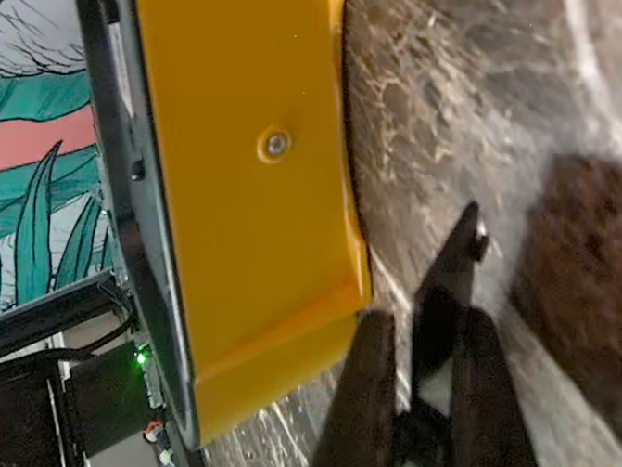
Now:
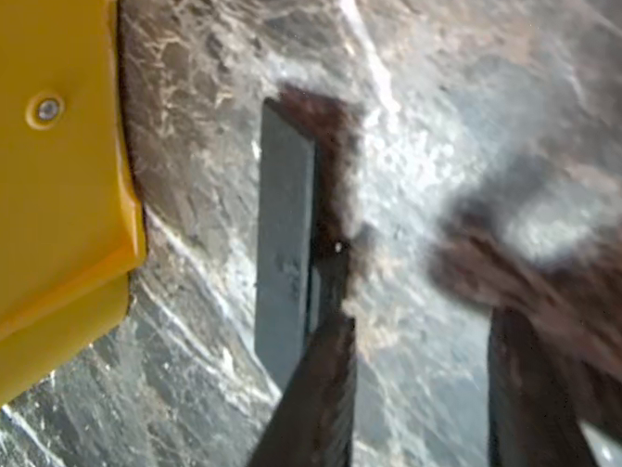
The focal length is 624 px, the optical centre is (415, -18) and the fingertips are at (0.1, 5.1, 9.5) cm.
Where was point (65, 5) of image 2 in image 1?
[291, 39]
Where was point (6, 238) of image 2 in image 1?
[240, 267]
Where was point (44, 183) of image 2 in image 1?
[273, 216]
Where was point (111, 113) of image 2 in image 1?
[338, 148]
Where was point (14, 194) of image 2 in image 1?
[246, 225]
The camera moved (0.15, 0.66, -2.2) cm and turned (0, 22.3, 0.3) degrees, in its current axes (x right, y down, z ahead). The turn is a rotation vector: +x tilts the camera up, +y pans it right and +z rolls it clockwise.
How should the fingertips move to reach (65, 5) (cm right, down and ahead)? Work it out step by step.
In image 1: (291, 39)
Lens distortion: small
Without the rotation = (291, 39) rotated by (0, -22.3, -0.3) degrees = (2, 51)
Disparity in x = 2 - 65 = -63 px
Pixels from centre = 2 - 415 = -413 px
Depth = (focal length × move right - pixels from centre × move ahead) / disparity = (624 × 0.15 - (-413) × (-2.2)) / (-63) = (93.6 - 908.6) / (-63) = -815 / (-63) = 12.9 cm
Right of the camera = (x - centre x) × depth / focal length = (65 - 415) × 12.9 / 624 = -7.2 cm
Down from the camera = (y - centre y) × depth / focal length = (5 - (-18)) × 12.9 / 624 = 0.5 cm
From the fingertips = (right, down, depth) - fingertips = (-7.2, 0.5, 12.9) - (0.1, 5.1, 9.5) = (-7.3, -4.6, 3.4) cm
Between the fingers? no
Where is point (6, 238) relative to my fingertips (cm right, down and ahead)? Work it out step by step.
In image 1: (240, 267)
Lens distortion: small
Without the rotation = (240, 267) rotated by (0, -22.3, -0.3) degrees = (-70, 332)
Disparity in y = 332 - 238 = 94 px
Pixels from centre = 332 - (-18) = 350 px
Depth = (focal length × move down - pixels from centre × move ahead) / disparity = (624 × 0.66 - 350 × (-2.2)) / 94 = (411.84 - (-770)) / 94 = 1181.84 / 94 = 12.6 cm
Right of the camera ≈ -8.3 cm
Down from the camera ≈ 4.8 cm
From the fingertips = (right, down, depth) - fingertips = (-8.3, 4.8, 12.6) - (0.1, 5.1, 9.5) = (-8.4, -0.3, 3.1) cm
Between the fingers? no
